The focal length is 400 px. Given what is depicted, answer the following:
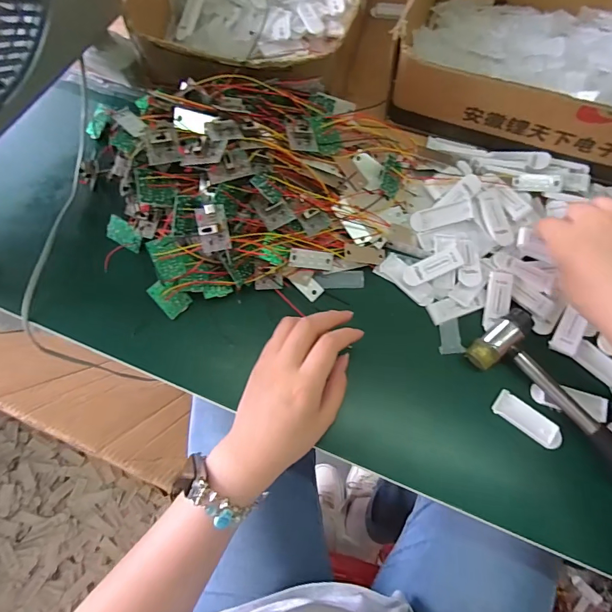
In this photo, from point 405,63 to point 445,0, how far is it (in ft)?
0.671

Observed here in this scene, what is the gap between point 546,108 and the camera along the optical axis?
13.92 inches

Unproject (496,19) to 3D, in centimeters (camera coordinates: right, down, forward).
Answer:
(21.1, -31.6, 44.4)

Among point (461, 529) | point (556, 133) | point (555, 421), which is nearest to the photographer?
point (555, 421)

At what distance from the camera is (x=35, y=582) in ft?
2.540

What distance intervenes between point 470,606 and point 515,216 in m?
0.393

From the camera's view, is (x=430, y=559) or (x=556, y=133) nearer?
(x=556, y=133)

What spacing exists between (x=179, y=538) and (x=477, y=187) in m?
0.394

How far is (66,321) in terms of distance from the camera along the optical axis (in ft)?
1.224

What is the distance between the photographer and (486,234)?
380 millimetres

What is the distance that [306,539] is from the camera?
49.3cm

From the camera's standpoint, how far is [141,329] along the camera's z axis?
37.2 centimetres

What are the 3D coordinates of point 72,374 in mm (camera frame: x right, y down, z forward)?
(-414, 121, 713)

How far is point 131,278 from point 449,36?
0.422 metres

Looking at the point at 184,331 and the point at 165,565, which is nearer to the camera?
the point at 165,565

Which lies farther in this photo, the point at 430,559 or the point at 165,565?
the point at 430,559

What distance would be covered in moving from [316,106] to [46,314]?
0.320 m

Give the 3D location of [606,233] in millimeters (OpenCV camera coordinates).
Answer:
(212, -51, 283)

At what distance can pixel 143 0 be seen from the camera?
406 mm

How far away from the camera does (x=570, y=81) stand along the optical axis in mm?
406

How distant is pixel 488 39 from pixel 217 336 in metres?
0.422

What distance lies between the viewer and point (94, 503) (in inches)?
34.12

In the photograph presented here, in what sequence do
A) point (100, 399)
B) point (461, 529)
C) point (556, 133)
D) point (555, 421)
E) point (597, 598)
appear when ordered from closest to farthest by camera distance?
point (555, 421), point (556, 133), point (461, 529), point (100, 399), point (597, 598)
